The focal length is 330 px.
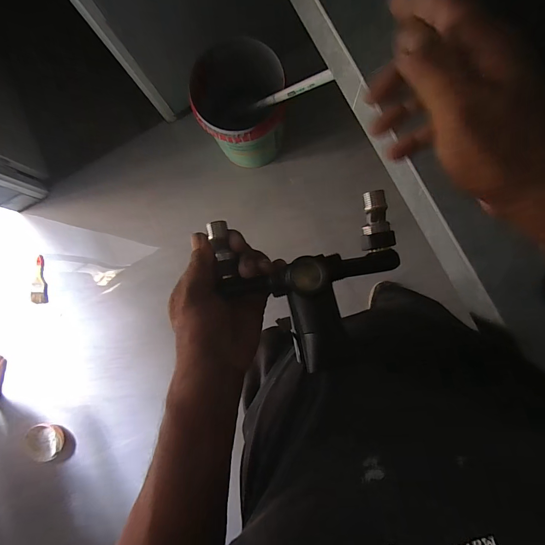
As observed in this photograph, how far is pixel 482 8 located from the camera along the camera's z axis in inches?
27.83

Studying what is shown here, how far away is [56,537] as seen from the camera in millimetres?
1574

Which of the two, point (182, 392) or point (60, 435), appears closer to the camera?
point (182, 392)

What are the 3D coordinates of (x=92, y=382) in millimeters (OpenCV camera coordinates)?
(-768, 467, 1398)

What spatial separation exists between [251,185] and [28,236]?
3.174ft

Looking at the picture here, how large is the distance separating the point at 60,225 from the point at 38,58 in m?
0.656

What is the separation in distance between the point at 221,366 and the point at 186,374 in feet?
0.099

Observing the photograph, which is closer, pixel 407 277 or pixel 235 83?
pixel 235 83

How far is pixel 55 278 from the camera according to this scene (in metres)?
1.437

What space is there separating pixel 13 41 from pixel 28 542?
7.035 ft

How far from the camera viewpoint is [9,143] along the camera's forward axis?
1302mm

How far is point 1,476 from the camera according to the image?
1.446 metres

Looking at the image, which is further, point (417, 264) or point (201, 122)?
point (417, 264)

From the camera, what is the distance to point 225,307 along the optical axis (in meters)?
0.302

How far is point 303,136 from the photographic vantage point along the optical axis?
126.7 centimetres

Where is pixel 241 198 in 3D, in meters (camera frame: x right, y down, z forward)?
(-0.136, -0.325, 1.431)

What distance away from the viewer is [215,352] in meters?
0.287

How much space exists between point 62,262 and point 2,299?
281mm

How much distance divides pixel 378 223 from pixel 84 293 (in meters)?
1.482

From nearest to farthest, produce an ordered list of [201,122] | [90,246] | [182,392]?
[182,392] → [201,122] → [90,246]

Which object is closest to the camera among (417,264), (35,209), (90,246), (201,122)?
(201,122)

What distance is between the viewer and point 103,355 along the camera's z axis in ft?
4.621

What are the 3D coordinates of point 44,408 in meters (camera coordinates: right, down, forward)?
(-0.969, 0.578, 1.397)
